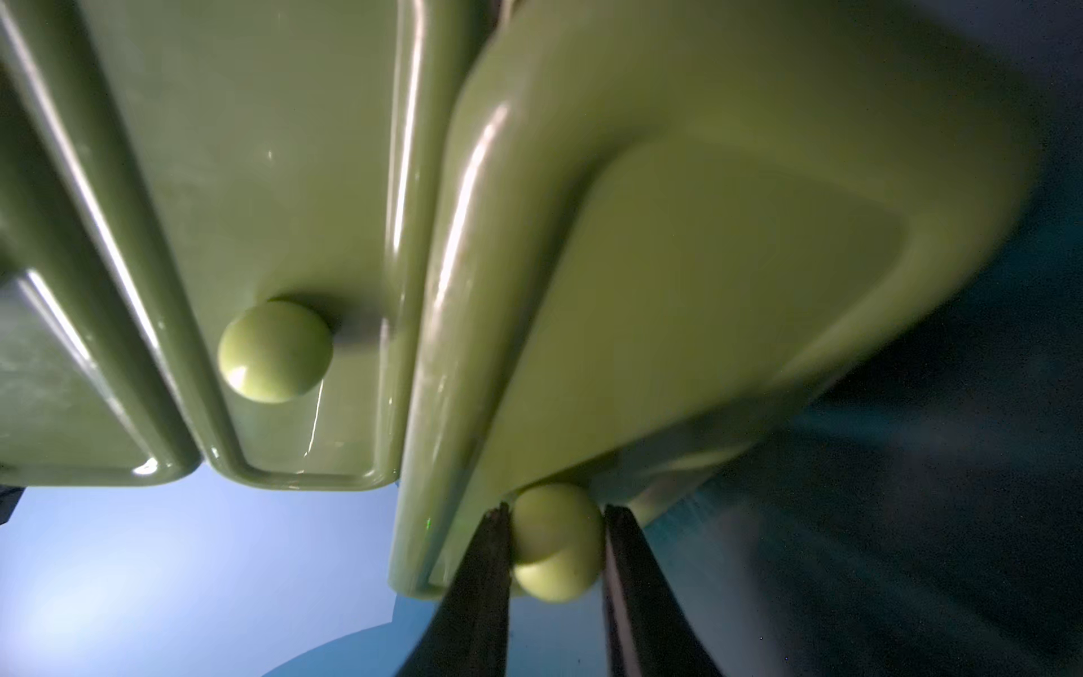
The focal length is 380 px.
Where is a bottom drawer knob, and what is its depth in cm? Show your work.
Location: (557, 544)
Edge pixels: (513, 544), (604, 543)
Apparent size = √((604 - 513)² + (544 - 543)²) = 91 px
Real size ≈ 2.0 cm
Depth = focal length · real size / apparent size = 380 · 2.0 / 91 = 8.4 cm
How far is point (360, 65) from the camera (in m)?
0.060
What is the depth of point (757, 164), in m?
0.041
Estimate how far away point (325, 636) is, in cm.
63.6
